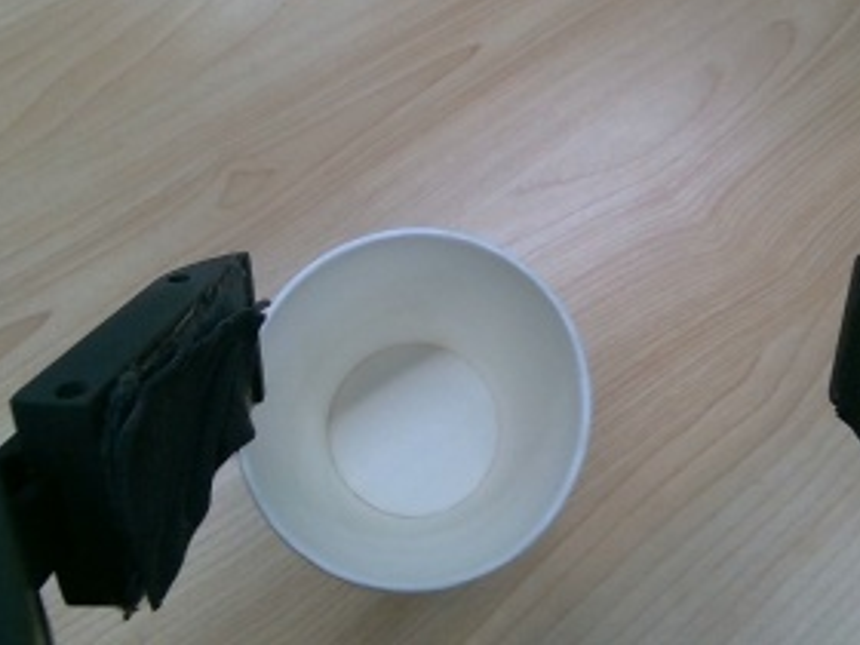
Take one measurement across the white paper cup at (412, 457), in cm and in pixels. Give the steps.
Real span ≈ 7.1 cm
Endpoints: (390, 586), (451, 236)
Span in pixels = √((451 − 390)² + (586 − 236)²) = 355 px
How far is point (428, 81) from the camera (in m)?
0.249
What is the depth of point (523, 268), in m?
0.142
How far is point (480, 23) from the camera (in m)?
0.259
